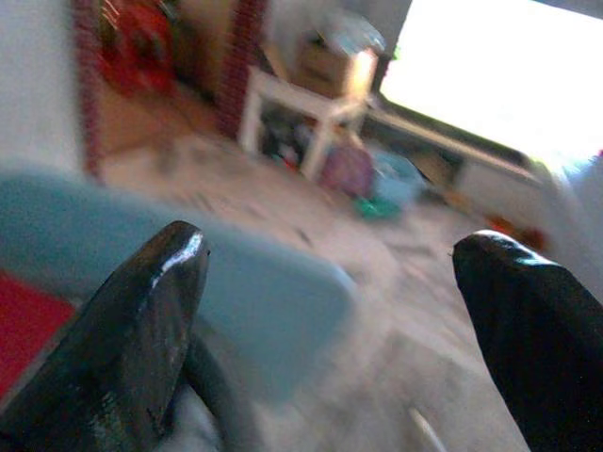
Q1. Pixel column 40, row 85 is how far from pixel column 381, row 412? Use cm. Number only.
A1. 124

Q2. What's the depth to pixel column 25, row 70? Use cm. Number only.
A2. 96

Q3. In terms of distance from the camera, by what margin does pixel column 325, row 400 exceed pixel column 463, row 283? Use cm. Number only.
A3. 83

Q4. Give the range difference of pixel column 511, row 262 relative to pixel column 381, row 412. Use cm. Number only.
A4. -86

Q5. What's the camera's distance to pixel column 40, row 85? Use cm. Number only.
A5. 101

